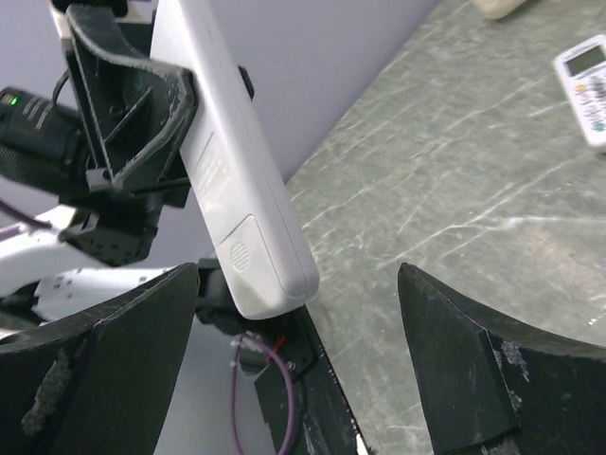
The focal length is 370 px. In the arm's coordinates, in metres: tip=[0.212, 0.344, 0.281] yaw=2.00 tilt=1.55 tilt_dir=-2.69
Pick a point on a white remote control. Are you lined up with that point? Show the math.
White remote control: pixel (579, 65)
Going straight down, the gripper lands at: (296, 271)
Error right in the image ~ 0.151 m
Error up in the image ~ 0.282 m
Image right, in the arm's axes = (cos(yaw), sin(yaw)) = (cos(2.00), sin(2.00)) = (-0.416, 0.909)
Image up, in the arm's axes = (-sin(yaw), cos(yaw)) = (-0.909, -0.416)
Move = error right * image right + error up * image up = 0.151 * (-0.416, 0.909) + 0.282 * (-0.909, -0.416) = (-0.319, 0.020) m
Goal = tip + move = (0.212, 0.344) + (-0.319, 0.020) = (-0.107, 0.364) m
Length of the move = sqrt((-0.319)**2 + 0.020**2) = 0.320 m
Lined up (within 0.02 m)? 0.320 >= 0.02, so no
